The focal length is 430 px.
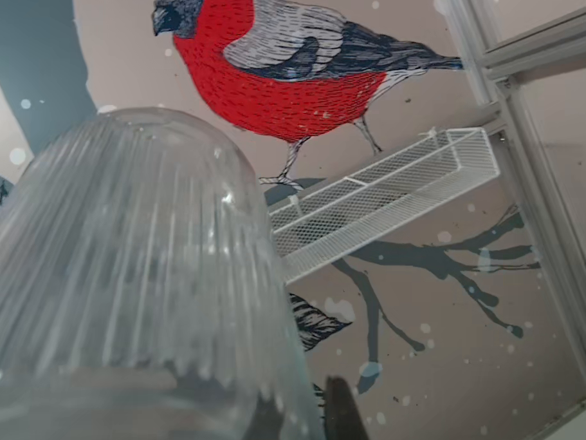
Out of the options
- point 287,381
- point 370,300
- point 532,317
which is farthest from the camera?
point 532,317

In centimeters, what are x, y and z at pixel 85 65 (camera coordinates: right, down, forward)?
(-24.0, -17.0, 48.7)

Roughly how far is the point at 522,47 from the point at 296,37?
0.263 meters

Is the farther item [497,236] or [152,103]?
[497,236]

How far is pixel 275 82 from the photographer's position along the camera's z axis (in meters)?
0.525

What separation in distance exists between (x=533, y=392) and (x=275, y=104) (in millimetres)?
510

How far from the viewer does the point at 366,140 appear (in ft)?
1.812

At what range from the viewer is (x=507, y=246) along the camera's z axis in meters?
0.601

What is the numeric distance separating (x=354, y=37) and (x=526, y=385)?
0.501 meters

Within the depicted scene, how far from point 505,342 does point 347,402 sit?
1.999 ft

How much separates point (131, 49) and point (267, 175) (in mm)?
214

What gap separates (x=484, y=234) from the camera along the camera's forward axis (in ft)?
1.948

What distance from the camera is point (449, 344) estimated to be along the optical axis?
60.4 centimetres

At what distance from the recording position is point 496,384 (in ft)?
2.039

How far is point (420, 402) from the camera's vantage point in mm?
606

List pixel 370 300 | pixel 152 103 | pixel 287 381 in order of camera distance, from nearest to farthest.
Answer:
1. pixel 287 381
2. pixel 152 103
3. pixel 370 300

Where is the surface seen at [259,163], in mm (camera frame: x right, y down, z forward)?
(-41, -68, 534)

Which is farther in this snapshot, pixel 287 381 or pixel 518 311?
pixel 518 311

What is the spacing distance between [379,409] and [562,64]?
0.450 metres

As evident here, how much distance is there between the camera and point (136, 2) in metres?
0.486

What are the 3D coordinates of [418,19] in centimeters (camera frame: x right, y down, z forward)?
(16.7, -25.0, 54.1)

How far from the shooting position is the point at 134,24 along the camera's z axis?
0.489 metres
